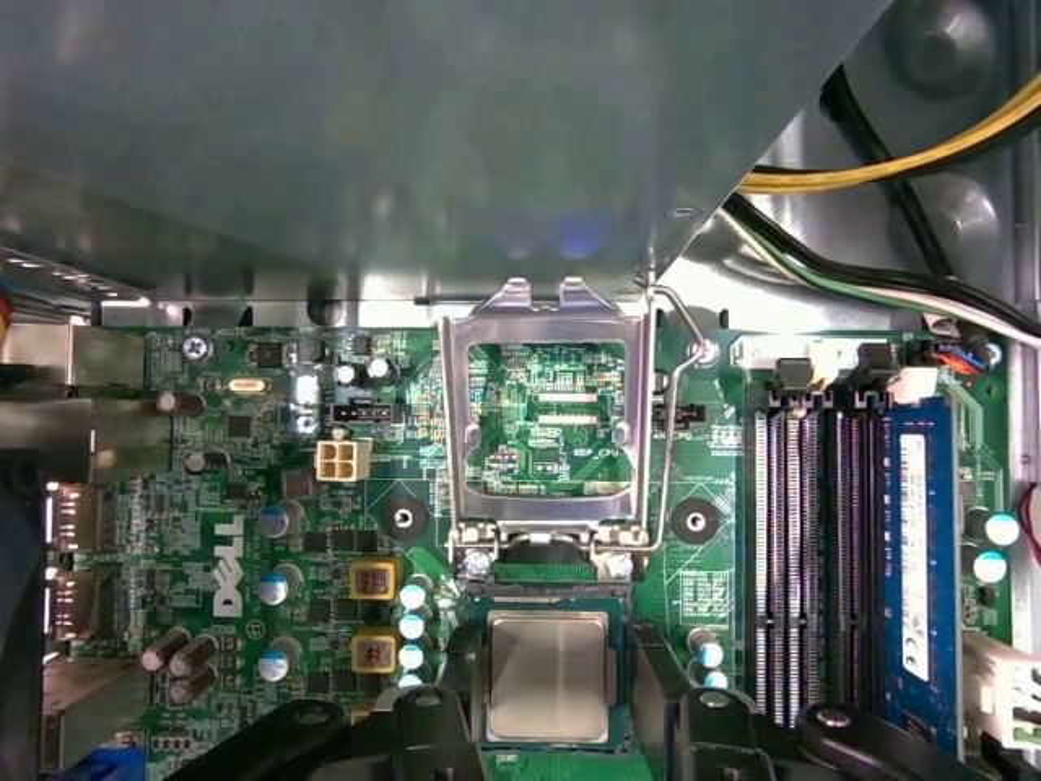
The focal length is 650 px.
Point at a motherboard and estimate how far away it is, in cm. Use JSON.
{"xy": [283, 568], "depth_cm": 16.8}
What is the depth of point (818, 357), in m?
0.148
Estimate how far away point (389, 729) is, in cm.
10.2
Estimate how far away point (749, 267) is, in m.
0.176
